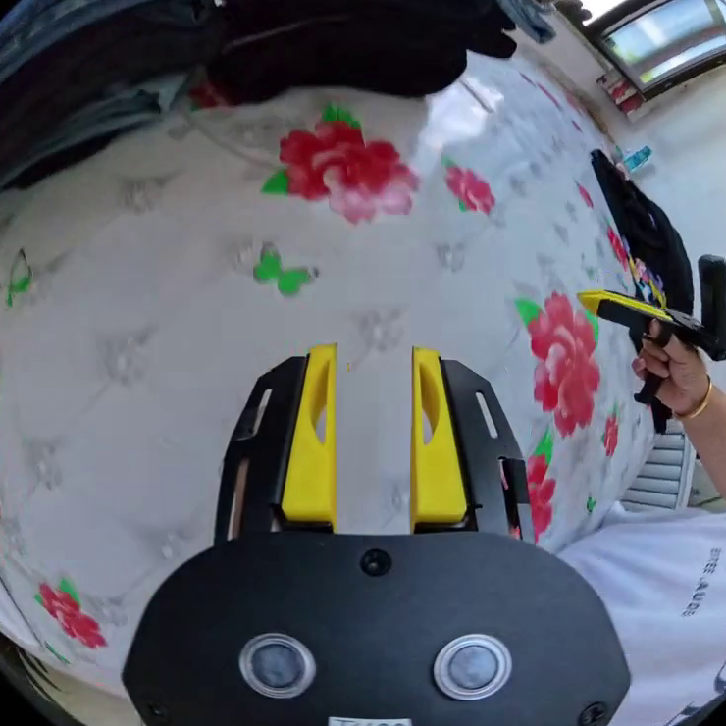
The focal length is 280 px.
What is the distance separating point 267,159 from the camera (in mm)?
212

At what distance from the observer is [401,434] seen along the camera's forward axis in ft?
0.761

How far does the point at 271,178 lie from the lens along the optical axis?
0.698 ft

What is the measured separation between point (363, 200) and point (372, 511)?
0.943ft

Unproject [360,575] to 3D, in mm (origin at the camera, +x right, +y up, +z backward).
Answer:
(-1, -43, -47)

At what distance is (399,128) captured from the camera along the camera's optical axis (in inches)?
10.73

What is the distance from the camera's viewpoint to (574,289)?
1.155ft

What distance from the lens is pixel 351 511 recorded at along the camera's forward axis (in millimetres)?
211

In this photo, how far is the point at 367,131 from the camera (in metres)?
0.256

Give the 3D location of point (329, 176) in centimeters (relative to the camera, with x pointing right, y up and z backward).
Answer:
(-3.6, 18.4, -23.3)

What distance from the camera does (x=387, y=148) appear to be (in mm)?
263

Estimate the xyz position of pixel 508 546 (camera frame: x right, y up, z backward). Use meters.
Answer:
(0.032, -0.042, -0.048)

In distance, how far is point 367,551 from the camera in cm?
5.1
